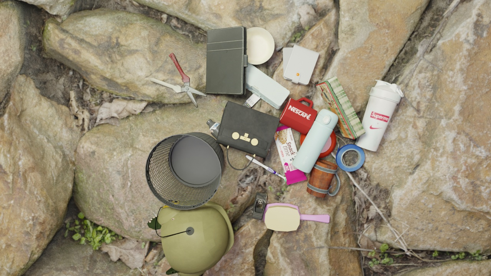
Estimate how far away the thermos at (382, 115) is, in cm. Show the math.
Opposite edges: (392, 83), (360, 147)
Actual span across the view ≈ 23.0 cm
Span in pixels = √((392 − 360)² + (147 − 83)²) = 72 px
Focal length ≈ 350 px
Distance from the camera = focal length × actual span ÷ span in pixels = 350 × 23.0 ÷ 72 = 111.8 cm
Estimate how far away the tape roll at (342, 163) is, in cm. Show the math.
Opposite edges: (335, 158), (365, 158)
Actual span across the view ≈ 10.0 cm
Span in pixels = 365 − 335 = 30 px
Distance from the camera = focal length × actual span ÷ span in pixels = 350 × 10.0 ÷ 30 = 116.7 cm
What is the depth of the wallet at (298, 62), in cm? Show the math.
Opposite edges: (296, 44), (296, 83)
Actual span across the view ≈ 12.7 cm
Span in pixels = 83 − 44 = 39 px
Distance from the camera = focal length × actual span ÷ span in pixels = 350 × 12.7 ÷ 39 = 114.0 cm
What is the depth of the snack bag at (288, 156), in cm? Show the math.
Opposite edges: (281, 126), (298, 182)
Actual span across the view ≈ 19.7 cm
Span in pixels = √((298 − 281)² + (182 − 126)²) = 59 px
Distance from the camera = focal length × actual span ÷ span in pixels = 350 × 19.7 ÷ 59 = 116.9 cm
